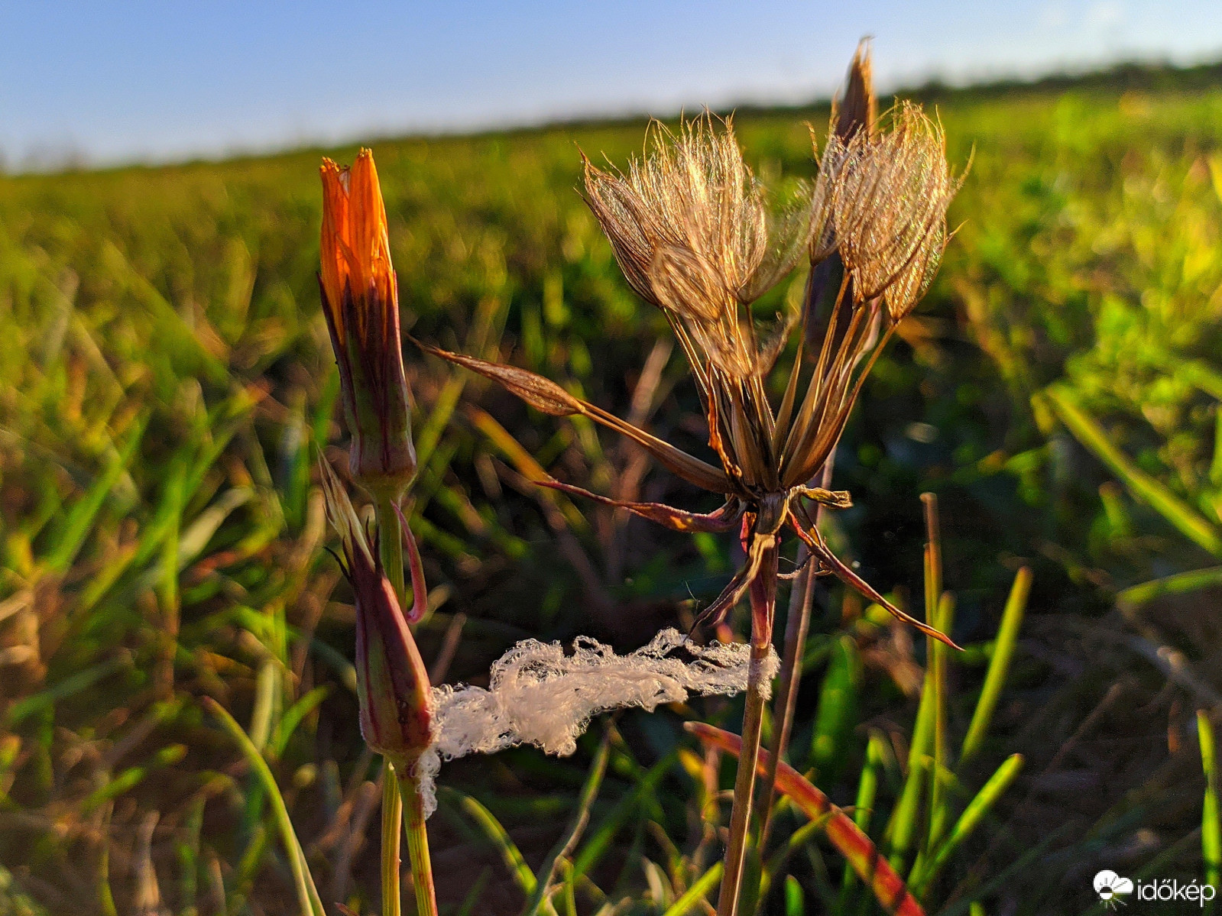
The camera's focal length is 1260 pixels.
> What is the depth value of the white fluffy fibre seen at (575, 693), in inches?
~4.5 inches
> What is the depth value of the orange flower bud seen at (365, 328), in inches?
~4.5 inches
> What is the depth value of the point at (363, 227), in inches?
~4.4 inches
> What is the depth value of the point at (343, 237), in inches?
~4.4 inches
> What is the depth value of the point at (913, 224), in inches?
~4.6 inches
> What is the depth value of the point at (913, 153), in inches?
~4.7 inches
